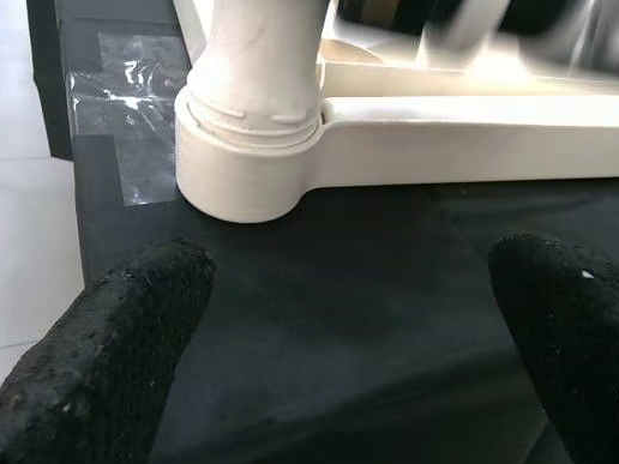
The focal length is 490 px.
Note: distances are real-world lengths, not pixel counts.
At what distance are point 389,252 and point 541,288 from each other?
0.155 metres

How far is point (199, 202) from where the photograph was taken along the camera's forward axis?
0.760ft

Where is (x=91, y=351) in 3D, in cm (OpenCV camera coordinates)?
(-2.8, 1.5, 6.3)

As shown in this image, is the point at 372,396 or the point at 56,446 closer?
the point at 56,446

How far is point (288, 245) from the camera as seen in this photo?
9.06 inches

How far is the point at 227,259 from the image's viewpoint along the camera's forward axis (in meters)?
0.219

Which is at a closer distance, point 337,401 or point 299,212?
point 337,401

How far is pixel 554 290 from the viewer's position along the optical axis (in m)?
0.082

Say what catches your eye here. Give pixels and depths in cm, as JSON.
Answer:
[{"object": "corner socket", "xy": [244, 168], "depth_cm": 21.8}]

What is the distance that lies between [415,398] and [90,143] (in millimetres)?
204

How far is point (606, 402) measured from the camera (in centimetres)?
6.9

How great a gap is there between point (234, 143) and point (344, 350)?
9.8 centimetres

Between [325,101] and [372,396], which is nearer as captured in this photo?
[372,396]

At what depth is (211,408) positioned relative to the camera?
175mm

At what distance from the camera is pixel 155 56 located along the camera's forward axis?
330 mm

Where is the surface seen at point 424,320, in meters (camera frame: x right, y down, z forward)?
(0.050, 0.039, 0.217)

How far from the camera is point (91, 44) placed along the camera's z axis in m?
0.326

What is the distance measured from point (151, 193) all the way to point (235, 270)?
0.208 ft
